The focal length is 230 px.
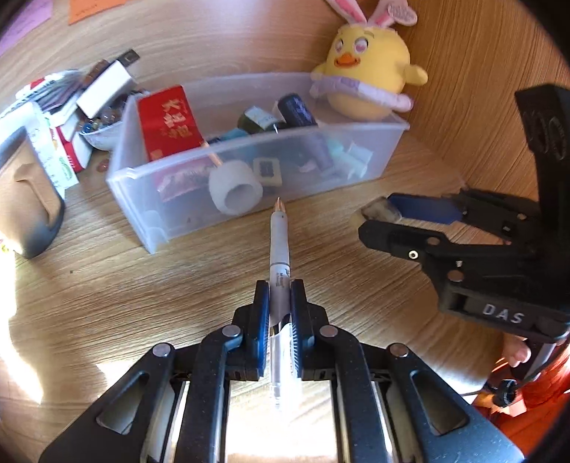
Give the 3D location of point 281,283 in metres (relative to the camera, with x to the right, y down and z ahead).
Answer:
(-0.002, 0.028, 0.120)

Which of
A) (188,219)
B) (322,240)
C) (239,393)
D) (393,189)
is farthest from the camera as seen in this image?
(393,189)

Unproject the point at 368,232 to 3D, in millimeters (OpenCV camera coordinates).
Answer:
(51, 1, 131)

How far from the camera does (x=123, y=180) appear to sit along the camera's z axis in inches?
3.96

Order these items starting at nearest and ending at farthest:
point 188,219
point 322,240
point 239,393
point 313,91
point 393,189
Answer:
point 239,393 → point 188,219 → point 322,240 → point 393,189 → point 313,91

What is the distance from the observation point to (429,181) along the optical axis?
0.263 metres

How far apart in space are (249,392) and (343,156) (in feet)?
0.630

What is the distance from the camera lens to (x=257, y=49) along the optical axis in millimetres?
280

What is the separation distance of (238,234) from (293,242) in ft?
0.144

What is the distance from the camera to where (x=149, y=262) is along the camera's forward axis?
15.3 centimetres

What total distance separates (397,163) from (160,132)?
29.0 cm

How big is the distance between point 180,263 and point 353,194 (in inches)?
6.84

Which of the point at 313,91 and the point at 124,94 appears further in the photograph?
the point at 313,91

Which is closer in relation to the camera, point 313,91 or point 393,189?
point 393,189

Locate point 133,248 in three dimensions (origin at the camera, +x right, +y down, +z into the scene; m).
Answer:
(-0.125, 0.014, 0.158)

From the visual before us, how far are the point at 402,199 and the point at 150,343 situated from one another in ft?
0.668

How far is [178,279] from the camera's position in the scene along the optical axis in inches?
5.87

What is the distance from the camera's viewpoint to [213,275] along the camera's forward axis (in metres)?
0.155

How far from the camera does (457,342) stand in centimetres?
13.3

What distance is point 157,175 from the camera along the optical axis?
113 mm

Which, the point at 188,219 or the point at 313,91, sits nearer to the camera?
the point at 188,219

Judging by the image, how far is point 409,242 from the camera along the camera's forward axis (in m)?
0.109

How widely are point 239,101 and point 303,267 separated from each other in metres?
0.216
